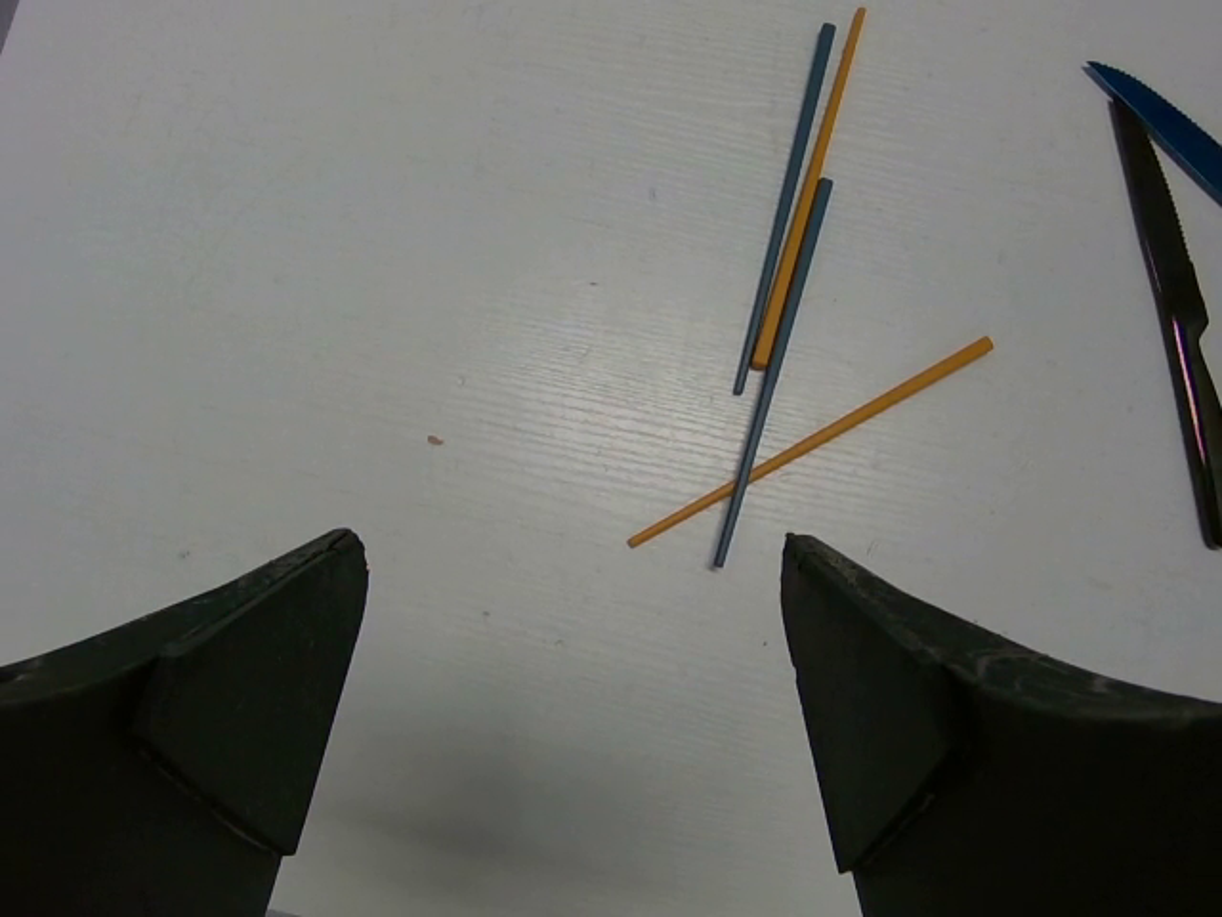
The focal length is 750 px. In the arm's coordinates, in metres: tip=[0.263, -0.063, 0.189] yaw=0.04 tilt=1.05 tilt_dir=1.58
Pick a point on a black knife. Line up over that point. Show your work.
Black knife: at (1173, 277)
Where the gripper would land: (566, 573)
Error right in the image: about 0.280 m
Error up in the image: about 0.134 m
Image right, in the arm's axes = (cos(yaw), sin(yaw)) = (cos(0.04), sin(0.04)) = (0.999, 0.040)
Image up, in the arm's axes = (-sin(yaw), cos(yaw)) = (-0.040, 0.999)
Move = error right * image right + error up * image up = 0.280 * (0.999, 0.040) + 0.134 * (-0.040, 0.999) = (0.274, 0.145) m
Goal = tip + move = (0.263, -0.063) + (0.274, 0.145) = (0.537, 0.082) m
Distance to move = sqrt(0.274^2 + 0.145^2) = 0.310 m
Lined up before the move (within 0.02 m)? 0.310 >= 0.02, so no
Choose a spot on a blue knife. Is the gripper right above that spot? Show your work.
Blue knife: at (1117, 85)
Where the gripper would land: (566, 573)
Error right in the image: about 0.263 m
Error up in the image: about 0.232 m
Image right, in the arm's axes = (cos(yaw), sin(yaw)) = (cos(0.04), sin(0.04)) = (0.999, 0.040)
Image up, in the arm's axes = (-sin(yaw), cos(yaw)) = (-0.040, 0.999)
Move = error right * image right + error up * image up = 0.263 * (0.999, 0.040) + 0.232 * (-0.040, 0.999) = (0.253, 0.242) m
Goal = tip + move = (0.263, -0.063) + (0.253, 0.242) = (0.516, 0.179) m
Distance to move = sqrt(0.253^2 + 0.242^2) = 0.350 m
Lined up (within 0.02 m)? 0.350 >= 0.02, so no
